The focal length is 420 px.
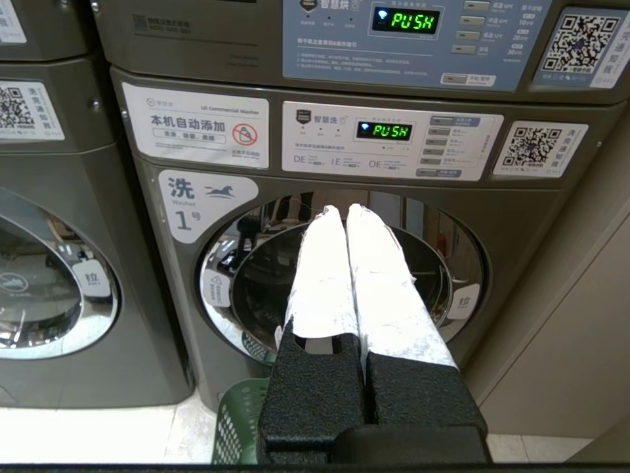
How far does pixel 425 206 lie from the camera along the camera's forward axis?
64.7 centimetres

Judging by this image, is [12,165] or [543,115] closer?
[543,115]

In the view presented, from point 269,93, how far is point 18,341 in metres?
0.832

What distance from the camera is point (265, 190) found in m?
0.624

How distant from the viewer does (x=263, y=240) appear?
0.707m

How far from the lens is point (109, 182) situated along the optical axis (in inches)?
26.33

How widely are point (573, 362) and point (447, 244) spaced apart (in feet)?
1.634

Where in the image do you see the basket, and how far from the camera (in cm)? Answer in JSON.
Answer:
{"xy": [239, 420], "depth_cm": 97.9}

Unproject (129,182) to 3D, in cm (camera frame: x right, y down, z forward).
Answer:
(-30.6, -8.9, 69.6)

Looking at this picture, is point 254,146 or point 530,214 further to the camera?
point 530,214

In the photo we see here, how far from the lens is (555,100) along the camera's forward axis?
0.525 meters

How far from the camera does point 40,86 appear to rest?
21.31 inches

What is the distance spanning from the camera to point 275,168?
594mm

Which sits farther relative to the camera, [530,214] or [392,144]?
[530,214]

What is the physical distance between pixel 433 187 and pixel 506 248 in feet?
0.687

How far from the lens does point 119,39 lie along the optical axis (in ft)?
1.598

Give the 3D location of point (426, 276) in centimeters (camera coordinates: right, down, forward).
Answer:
(20.2, 7.2, 77.7)

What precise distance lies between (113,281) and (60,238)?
132 mm
